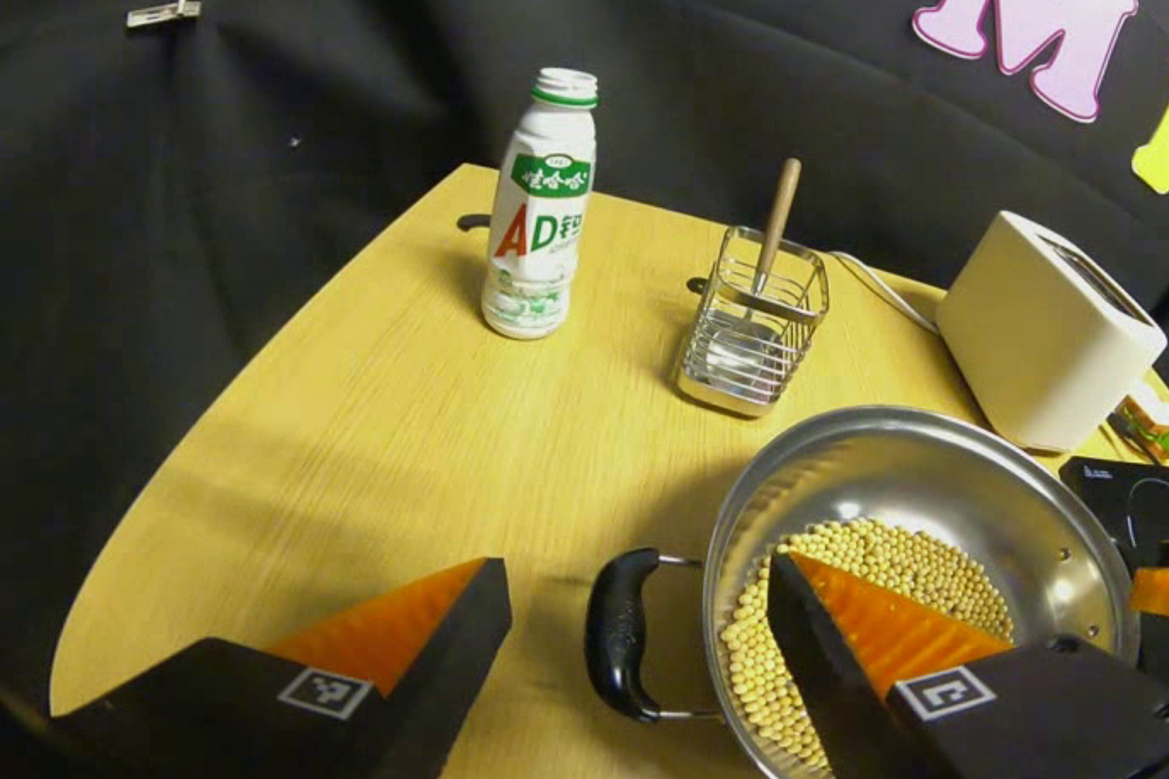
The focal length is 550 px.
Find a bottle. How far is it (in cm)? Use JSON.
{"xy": [545, 182], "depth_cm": 29.8}
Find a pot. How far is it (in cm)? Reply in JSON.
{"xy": [907, 466], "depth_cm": 29.4}
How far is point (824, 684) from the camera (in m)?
0.091
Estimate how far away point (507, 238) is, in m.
0.320
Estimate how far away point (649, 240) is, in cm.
54.3
